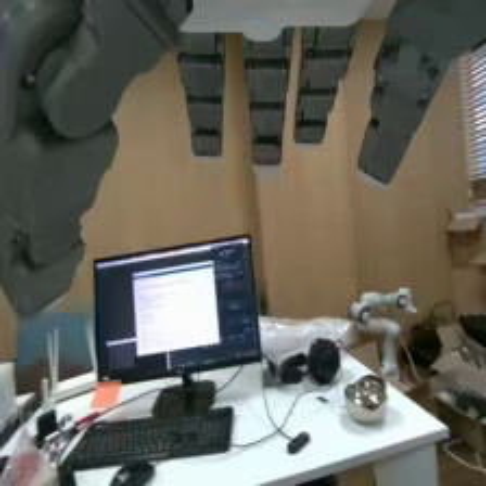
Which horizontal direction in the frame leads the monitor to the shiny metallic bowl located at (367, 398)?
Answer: right
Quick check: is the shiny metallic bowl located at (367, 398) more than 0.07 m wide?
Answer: Yep
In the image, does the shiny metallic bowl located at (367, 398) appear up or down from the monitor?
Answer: down
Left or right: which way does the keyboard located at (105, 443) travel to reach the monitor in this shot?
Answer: right
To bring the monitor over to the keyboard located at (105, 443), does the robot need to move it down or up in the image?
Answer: down
